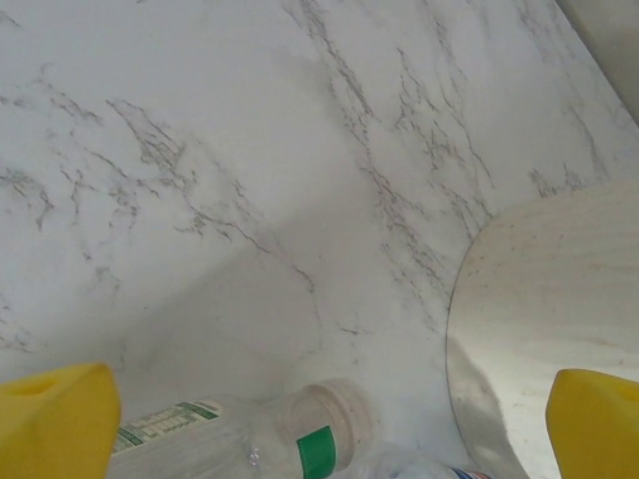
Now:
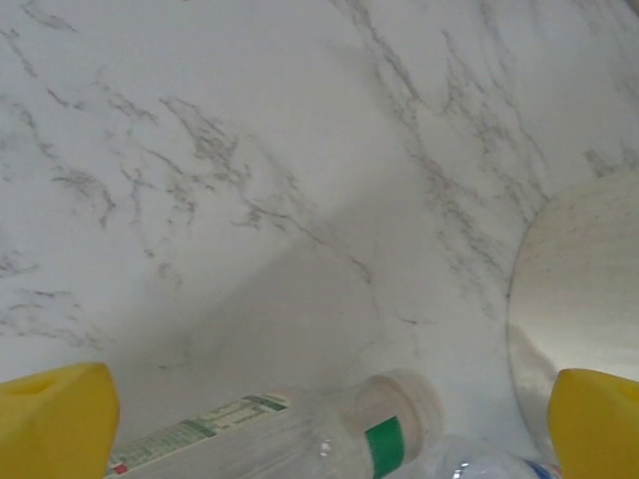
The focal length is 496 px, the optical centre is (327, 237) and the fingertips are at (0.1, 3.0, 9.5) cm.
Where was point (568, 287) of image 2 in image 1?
[504, 303]
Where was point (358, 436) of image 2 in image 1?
[289, 445]
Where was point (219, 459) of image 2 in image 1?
[147, 466]
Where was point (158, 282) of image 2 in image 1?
[95, 286]
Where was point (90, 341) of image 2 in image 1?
[19, 344]
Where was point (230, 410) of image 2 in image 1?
[161, 417]
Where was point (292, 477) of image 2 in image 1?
out of view
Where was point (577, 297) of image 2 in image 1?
[511, 313]
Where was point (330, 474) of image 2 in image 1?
out of view
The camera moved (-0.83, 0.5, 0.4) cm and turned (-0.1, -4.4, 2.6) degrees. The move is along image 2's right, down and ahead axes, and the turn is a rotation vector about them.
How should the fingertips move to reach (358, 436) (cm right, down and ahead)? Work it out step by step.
In image 1: (289, 445)
Lens distortion: small
Without the rotation = (289, 445) rotated by (0.1, 4.4, -2.6) degrees = (337, 444)
Disparity in x = 337 − 358 = -21 px
Pixels from centre = 337 − 327 = 10 px
Depth = (focal length × move right − pixels from centre × move ahead) ÷ disparity = (496 × (-0.83) − 10 × 0.4) ÷ (-21) = (-411.68 − 4) ÷ (-21) = -415.68 ÷ (-21) = 19.8 cm
Right of the camera = (x − centre x) × depth ÷ focal length = (358 − 327) × 19.8 ÷ 496 = 1.2 cm
Down from the camera = (y − centre y) × depth ÷ focal length = (436 − 237) × 19.8 ÷ 496 = 7.9 cm
Offset = (right, down, depth) − fingertips = (1.2, 7.9, 19.8) − (0.1, 3.0, 9.5) = (1.1, 4.9, 10.3) cm
If I closed now, would that point be between the fingertips? no
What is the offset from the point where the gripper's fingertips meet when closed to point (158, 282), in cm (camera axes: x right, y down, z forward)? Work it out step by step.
In image 1: (95, 286)
Lens distortion: small
Without the rotation = (95, 286) rotated by (0.1, 4.4, -2.6) degrees = (142, 293)
Disparity in x = 142 − 158 = -16 px
Pixels from centre = 142 − 327 = -185 px
Depth = (focal length × move right − pixels from centre × move ahead) ÷ disparity = (496 × (-0.83) − (-185) × 0.4) ÷ (-16) = (-411.68 − (-74)) ÷ (-16) = -337.68 ÷ (-16) = 21.1 cm
Right of the camera = (x − centre x) × depth ÷ focal length = (158 − 327) × 21.1 ÷ 496 = -7.2 cm
Down from the camera = (y − centre y) × depth ÷ focal length = (282 − 237) × 21.1 ÷ 496 = 1.9 cm
Offset = (right, down, depth) − fingertips = (-7.2, 1.9, 21.1) − (0.1, 3.0, 9.5) = (-7.3, -1.1, 11.6) cm
If I closed now, would that point be between the fingertips? no
